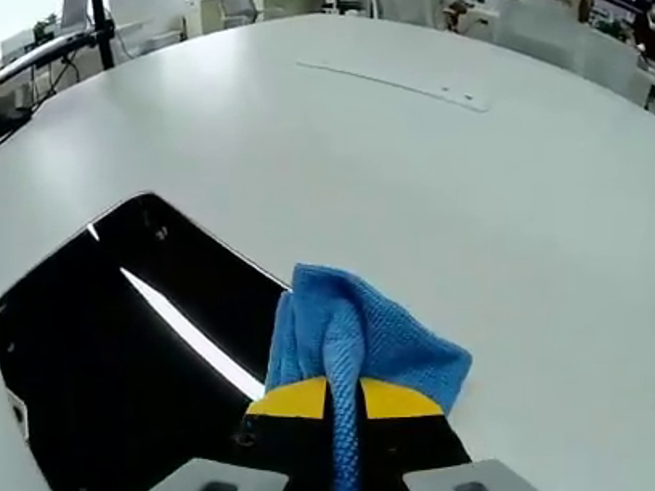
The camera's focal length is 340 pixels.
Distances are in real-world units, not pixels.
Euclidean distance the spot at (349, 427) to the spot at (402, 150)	23.4cm.
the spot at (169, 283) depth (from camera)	16.4cm.
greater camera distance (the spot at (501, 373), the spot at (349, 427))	The spot at (501, 373).
